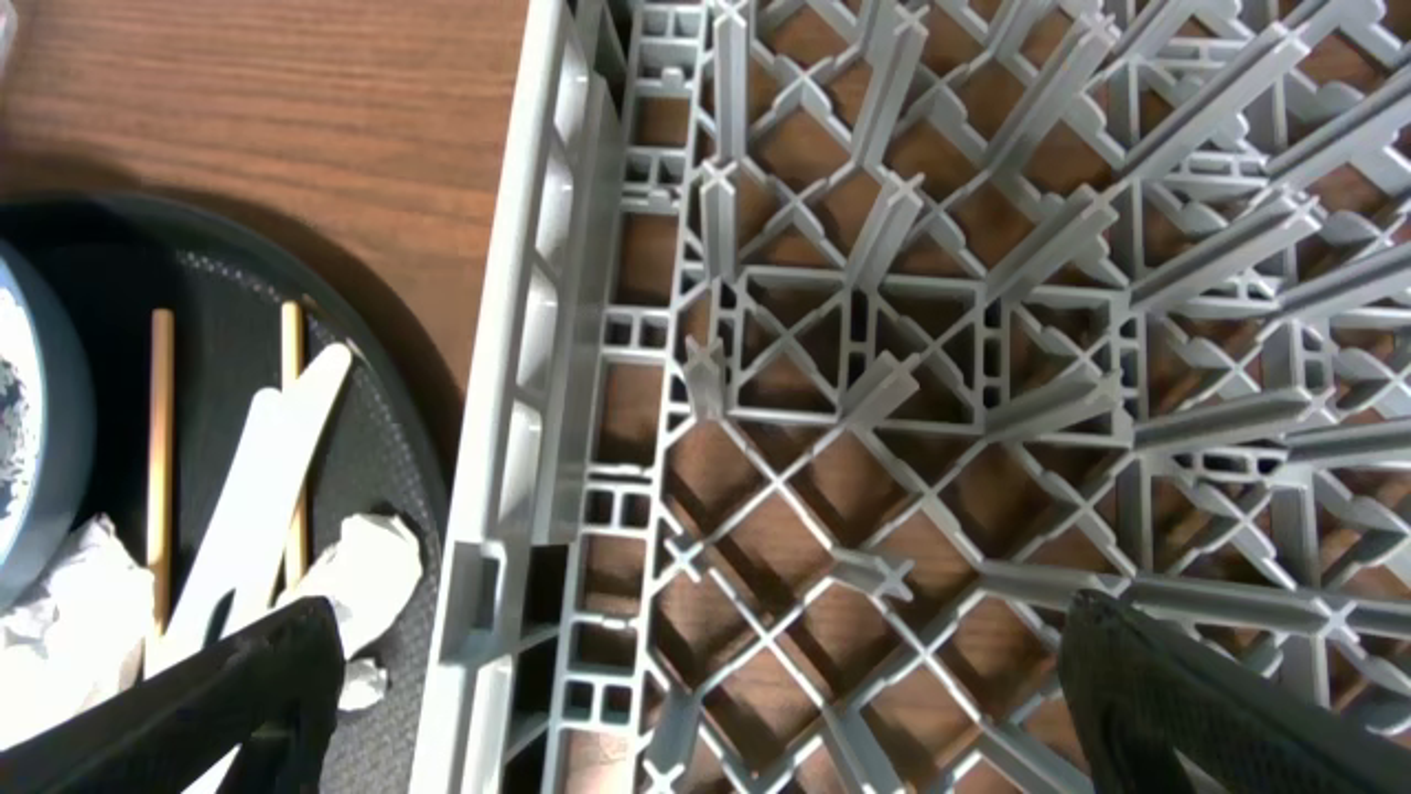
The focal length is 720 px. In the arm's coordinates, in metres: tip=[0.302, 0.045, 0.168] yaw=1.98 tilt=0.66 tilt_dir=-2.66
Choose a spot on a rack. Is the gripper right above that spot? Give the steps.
Rack: pixel (885, 378)
Spot straight below the gripper: (722, 596)
Offset right in the picture ≈ 0.045 m
Offset up in the picture ≈ 0.062 m
Picture right, in the arm's axes = (cos(yaw), sin(yaw)) = (cos(1.98), sin(1.98)) = (-0.398, 0.917)
Picture up, in the arm's axes = (-sin(yaw), cos(yaw)) = (-0.917, -0.398)
Move = offset right · picture right + offset up · picture up = 0.045 · (-0.398, 0.917) + 0.062 · (-0.917, -0.398) = (-0.075, 0.017) m
Target = tip + move = (0.302, 0.045) + (-0.075, 0.017) = (0.227, 0.062) m
Length of the move = √((-0.075)² + 0.017²) = 0.077 m
Lined up (within 0.02 m)? 0.077 ≥ 0.02, so no
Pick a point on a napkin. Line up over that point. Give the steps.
Napkin: pixel (362, 578)
Spot straight below the gripper: (722, 596)
Offset right in the picture ≈ -0.132 m
Offset up in the picture ≈ 0.004 m
Picture right, in the arm's axes = (cos(yaw), sin(yaw)) = (cos(1.98), sin(1.98)) = (-0.398, 0.917)
Picture up, in the arm's axes = (-sin(yaw), cos(yaw)) = (-0.917, -0.398)
Move = offset right · picture right + offset up · picture up = -0.132 · (-0.398, 0.917) + 0.004 · (-0.917, -0.398) = (0.049, -0.123) m
Target = tip + move = (0.302, 0.045) + (0.049, -0.123) = (0.351, -0.078) m
Length of the move = √(0.049² + (-0.123)²) = 0.132 m
Already lined up (within 0.02 m)? 0.132 ≥ 0.02, so no
